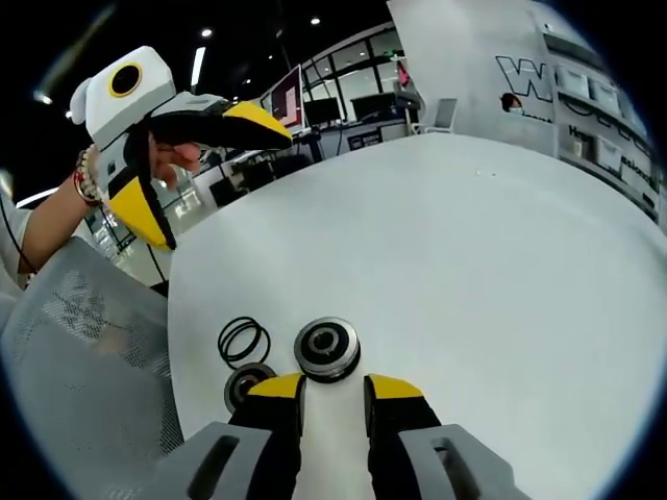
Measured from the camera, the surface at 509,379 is 93mm away.
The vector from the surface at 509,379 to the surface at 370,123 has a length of 2307mm.
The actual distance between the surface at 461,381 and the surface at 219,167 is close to 3939mm.
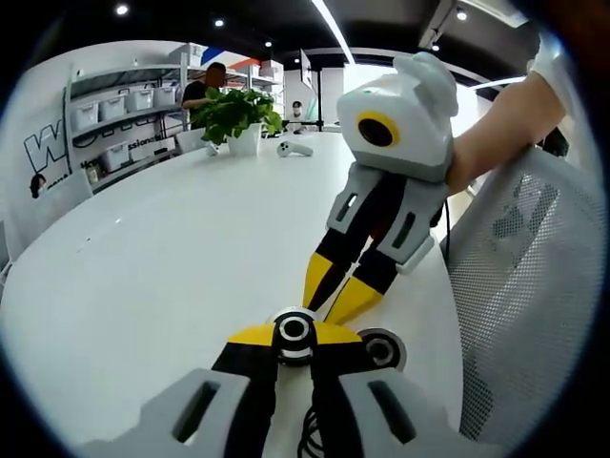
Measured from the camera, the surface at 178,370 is 101mm away.
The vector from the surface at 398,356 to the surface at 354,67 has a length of 6182mm.
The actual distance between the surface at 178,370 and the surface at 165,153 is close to 2370mm.
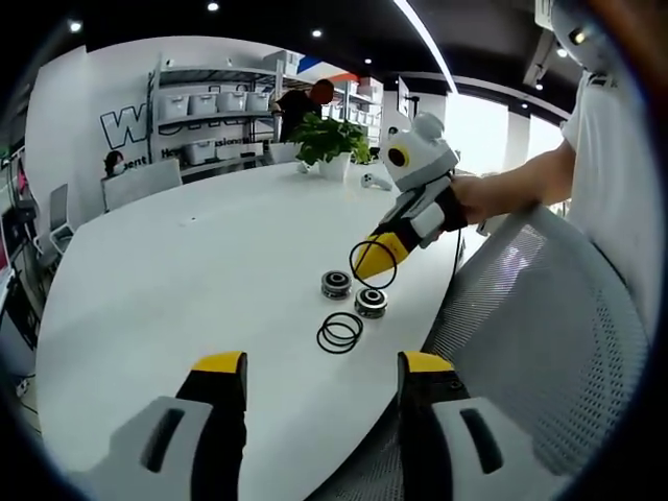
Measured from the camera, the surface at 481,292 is 254mm away.
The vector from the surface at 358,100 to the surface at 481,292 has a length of 4667mm.
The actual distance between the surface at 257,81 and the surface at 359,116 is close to 2140mm.
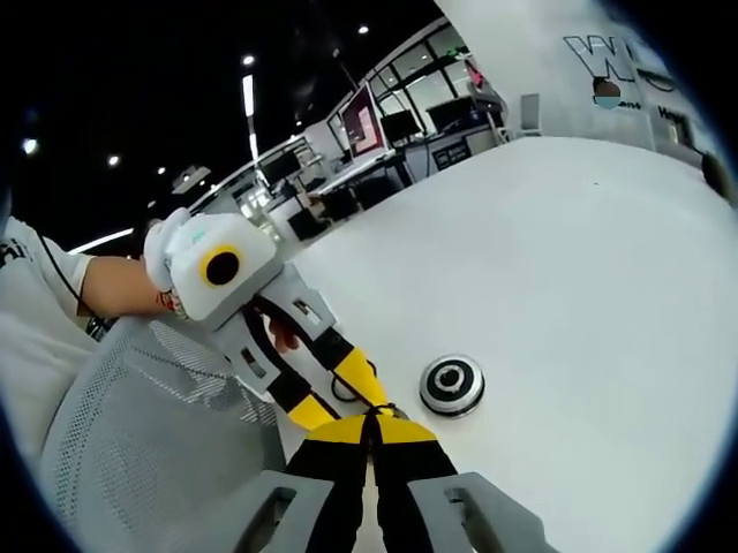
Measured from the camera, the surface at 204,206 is 4421mm away.
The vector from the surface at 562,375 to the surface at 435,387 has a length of 90mm.
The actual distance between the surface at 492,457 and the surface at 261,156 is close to 5948mm.
